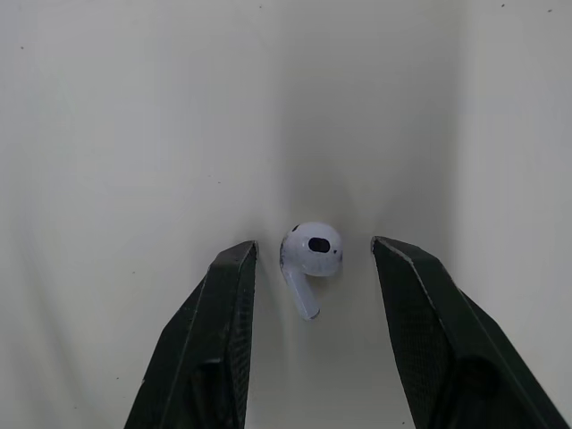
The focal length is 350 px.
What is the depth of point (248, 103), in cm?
9.3
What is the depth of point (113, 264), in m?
0.10
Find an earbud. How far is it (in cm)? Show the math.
Position in the image: (310, 249)
Opposite edges: (311, 222), (311, 318)
Apparent size = 318 − 222 = 96 px
Physical size ≈ 2.8 cm
Depth = focal length × physical size ÷ apparent size = 350 × 2.8 ÷ 96 = 10.2 cm
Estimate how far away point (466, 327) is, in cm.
6.1
